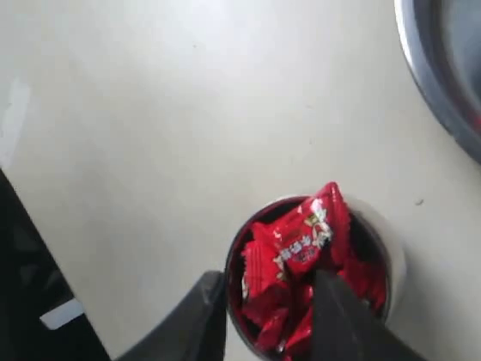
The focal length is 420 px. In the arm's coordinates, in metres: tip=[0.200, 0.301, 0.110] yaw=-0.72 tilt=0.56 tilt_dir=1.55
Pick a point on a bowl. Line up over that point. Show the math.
Bowl: at (363, 235)
Spot straight below the gripper: (307, 282)
Offset right in the picture ≈ 0.019 m
Offset up in the picture ≈ 0.018 m
Picture right, in the arm's axes = (cos(yaw), sin(yaw)) = (cos(-0.72), sin(-0.72)) = (0.752, -0.659)
Picture up, in the arm's axes = (-sin(yaw), cos(yaw)) = (0.659, 0.752)
Move = offset right × picture right + offset up × picture up = 0.019 × (0.752, -0.659) + 0.018 × (0.659, 0.752) = (0.026, 0.001) m
New position = tip + move = (0.200, 0.301) + (0.026, 0.001) = (0.226, 0.302) m
Distance to move = √(0.026² + 0.001²) = 0.026 m
Already lined up (within 0.02 m)? 0.026 ≥ 0.02, so no
